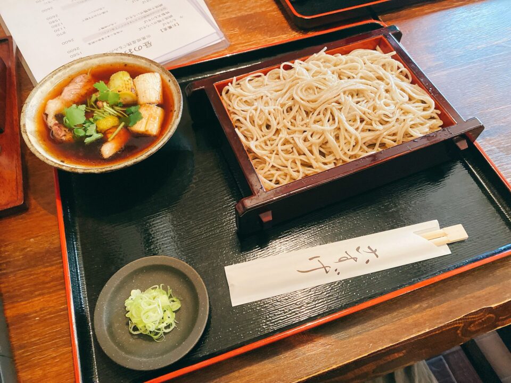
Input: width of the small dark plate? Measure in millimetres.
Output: 92
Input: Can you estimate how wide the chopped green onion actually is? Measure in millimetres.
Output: 42
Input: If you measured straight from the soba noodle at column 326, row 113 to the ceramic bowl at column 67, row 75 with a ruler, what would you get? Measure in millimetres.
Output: 242
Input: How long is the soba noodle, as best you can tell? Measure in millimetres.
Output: 179
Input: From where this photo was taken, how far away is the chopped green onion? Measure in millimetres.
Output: 348
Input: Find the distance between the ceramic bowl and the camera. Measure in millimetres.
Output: 433
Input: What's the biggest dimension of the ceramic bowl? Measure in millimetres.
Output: 144
